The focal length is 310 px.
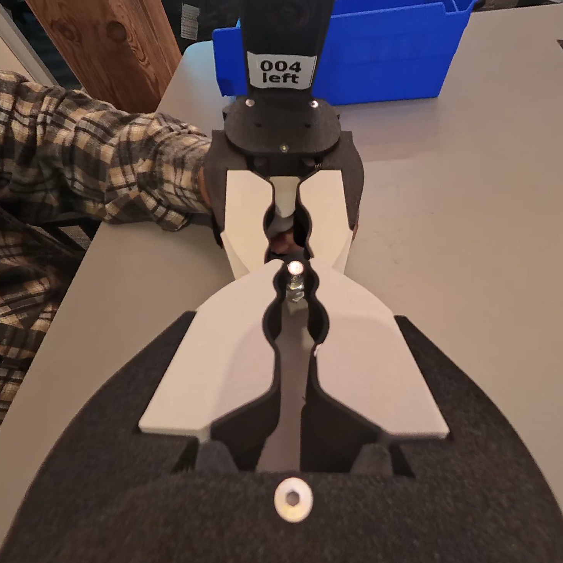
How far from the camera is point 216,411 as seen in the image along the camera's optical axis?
0.219ft

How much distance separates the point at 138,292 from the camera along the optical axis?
1.015 feet

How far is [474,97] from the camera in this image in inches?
15.24

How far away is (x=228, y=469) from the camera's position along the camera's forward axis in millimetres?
56

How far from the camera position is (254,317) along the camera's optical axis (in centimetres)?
9.3

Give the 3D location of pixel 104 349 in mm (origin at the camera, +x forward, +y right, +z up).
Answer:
(283, -157, -60)

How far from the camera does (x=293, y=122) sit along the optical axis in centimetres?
19.2

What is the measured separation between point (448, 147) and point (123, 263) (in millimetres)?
380

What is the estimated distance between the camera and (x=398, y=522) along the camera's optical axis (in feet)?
0.149

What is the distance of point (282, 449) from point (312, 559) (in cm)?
19.3

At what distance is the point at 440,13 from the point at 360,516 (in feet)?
1.435

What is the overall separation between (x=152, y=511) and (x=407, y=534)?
3.9 centimetres

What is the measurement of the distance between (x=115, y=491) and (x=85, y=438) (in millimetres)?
14

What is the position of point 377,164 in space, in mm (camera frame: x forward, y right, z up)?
(351, 111, 134)

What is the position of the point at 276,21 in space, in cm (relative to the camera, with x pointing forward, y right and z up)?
(14.9, -0.2, 12.4)

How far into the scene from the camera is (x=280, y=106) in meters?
0.197

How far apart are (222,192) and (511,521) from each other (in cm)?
17.3

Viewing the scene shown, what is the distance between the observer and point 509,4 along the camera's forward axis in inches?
78.91
